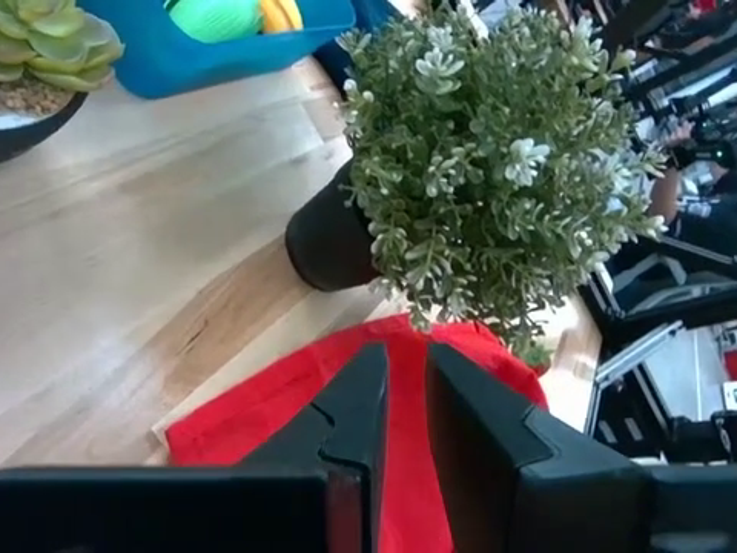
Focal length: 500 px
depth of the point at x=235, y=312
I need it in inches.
11.8 inches

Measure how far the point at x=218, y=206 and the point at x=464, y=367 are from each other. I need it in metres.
0.259 metres

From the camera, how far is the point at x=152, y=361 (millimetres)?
252 millimetres

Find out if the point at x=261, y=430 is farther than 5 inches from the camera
yes

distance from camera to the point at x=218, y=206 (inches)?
12.4 inches

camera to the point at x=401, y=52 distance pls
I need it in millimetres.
250 millimetres

